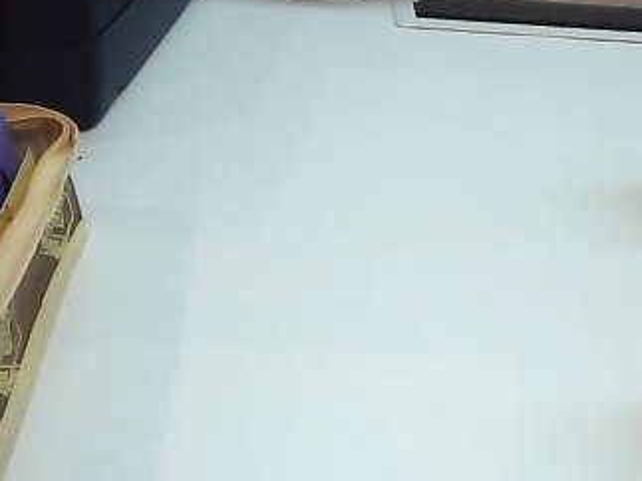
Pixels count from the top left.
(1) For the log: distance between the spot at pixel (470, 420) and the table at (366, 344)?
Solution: 0.050 m.
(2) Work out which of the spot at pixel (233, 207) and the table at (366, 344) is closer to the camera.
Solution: The table at (366, 344).
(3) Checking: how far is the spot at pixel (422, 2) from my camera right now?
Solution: 0.631 m.
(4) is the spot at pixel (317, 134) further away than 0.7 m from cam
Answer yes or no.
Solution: No.
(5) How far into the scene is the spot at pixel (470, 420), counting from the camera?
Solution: 0.290 m.
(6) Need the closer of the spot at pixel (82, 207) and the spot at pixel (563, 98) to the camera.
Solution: The spot at pixel (82, 207).
